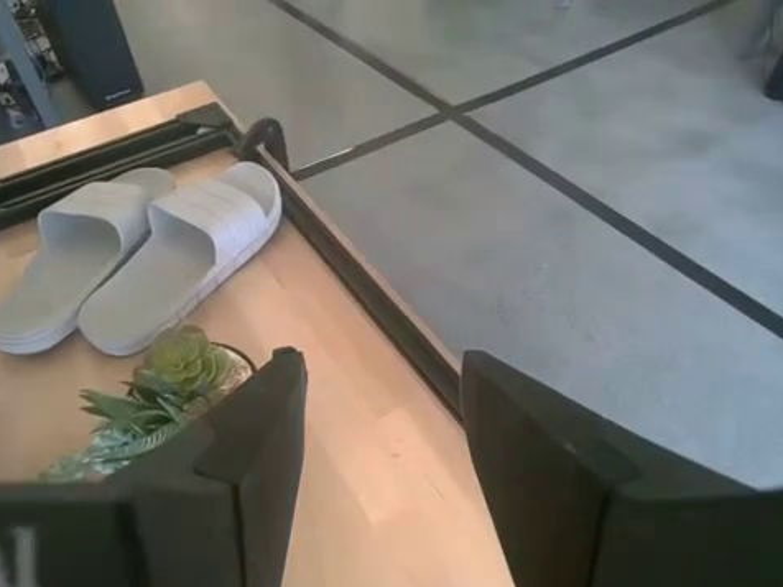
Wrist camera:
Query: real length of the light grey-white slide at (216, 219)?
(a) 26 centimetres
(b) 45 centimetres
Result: a
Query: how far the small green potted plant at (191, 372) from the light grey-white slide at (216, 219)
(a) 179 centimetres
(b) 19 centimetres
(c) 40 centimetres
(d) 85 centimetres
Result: b
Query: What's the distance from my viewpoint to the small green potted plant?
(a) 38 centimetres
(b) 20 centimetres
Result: a
